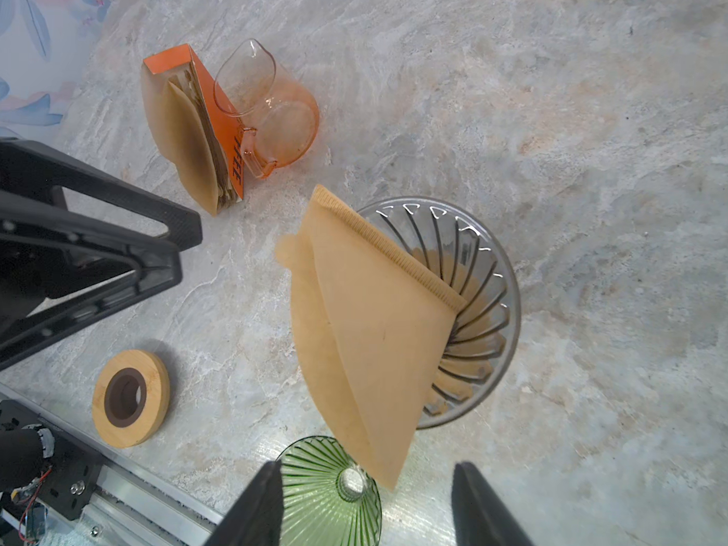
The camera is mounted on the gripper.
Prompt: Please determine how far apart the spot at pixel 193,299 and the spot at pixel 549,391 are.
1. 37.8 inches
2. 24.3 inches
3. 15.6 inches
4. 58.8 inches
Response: 3

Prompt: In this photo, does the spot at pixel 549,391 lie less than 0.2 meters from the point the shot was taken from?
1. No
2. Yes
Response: 1

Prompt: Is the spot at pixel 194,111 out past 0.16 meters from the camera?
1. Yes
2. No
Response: 1

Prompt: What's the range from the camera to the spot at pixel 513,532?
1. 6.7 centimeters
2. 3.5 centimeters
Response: 1

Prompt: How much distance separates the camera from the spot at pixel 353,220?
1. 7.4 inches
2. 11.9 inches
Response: 1

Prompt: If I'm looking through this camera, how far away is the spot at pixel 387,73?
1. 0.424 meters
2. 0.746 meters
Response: 1

